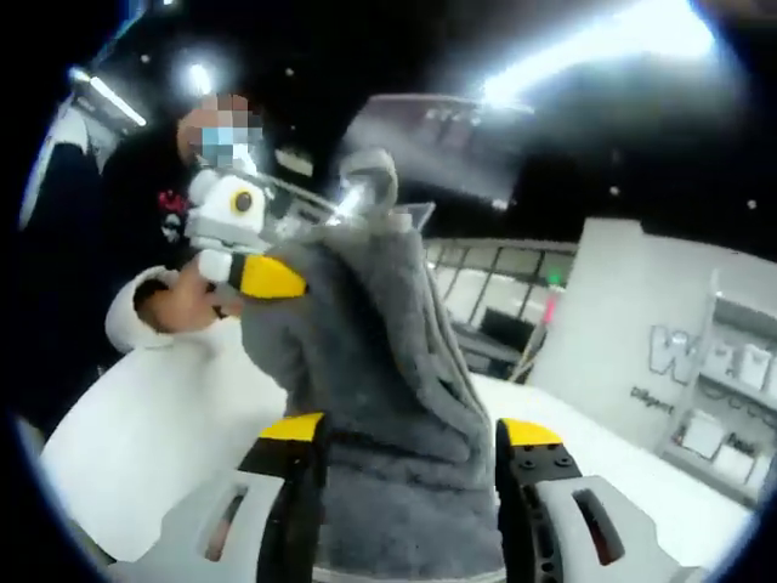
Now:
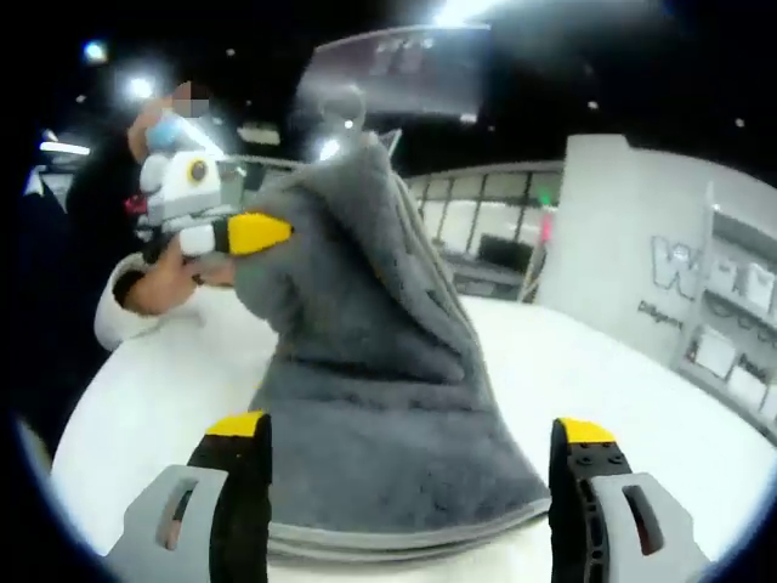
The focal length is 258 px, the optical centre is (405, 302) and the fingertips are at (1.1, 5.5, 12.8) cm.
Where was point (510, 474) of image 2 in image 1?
[488, 545]
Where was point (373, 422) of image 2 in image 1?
[373, 489]
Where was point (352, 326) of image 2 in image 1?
[359, 398]
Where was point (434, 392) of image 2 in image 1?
[434, 470]
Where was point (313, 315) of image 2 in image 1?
[320, 379]
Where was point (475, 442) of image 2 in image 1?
[462, 517]
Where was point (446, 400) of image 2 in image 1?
[444, 478]
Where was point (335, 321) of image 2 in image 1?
[342, 389]
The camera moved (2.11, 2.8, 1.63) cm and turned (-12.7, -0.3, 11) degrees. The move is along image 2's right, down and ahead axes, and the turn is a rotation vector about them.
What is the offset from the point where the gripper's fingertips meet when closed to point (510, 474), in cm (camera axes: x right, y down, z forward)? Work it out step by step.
Same point in image 1: (488, 545)
Lens distortion: too large to triangulate
Depth ≈ 12.5 cm
Right of the camera ≈ 6.6 cm
Down from the camera ≈ 10.7 cm
From the fingertips = (right, down, depth) - fingertips = (6.6, 10.7, 12.5) - (1.1, 5.5, 12.8) = (5.5, 5.2, -0.3) cm
Is that point where the fingertips would close? no
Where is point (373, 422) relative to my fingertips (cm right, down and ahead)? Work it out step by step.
Same point in image 1: (373, 489)
Lens distortion: too large to triangulate
Depth ≈ 15.4 cm
Right of the camera ≈ -2.1 cm
Down from the camera ≈ 7.8 cm
From the fingertips = (right, down, depth) - fingertips = (-2.1, 7.8, 15.4) - (1.1, 5.5, 12.8) = (-3.2, 2.3, 2.6) cm
Is that point where the fingertips would close? no
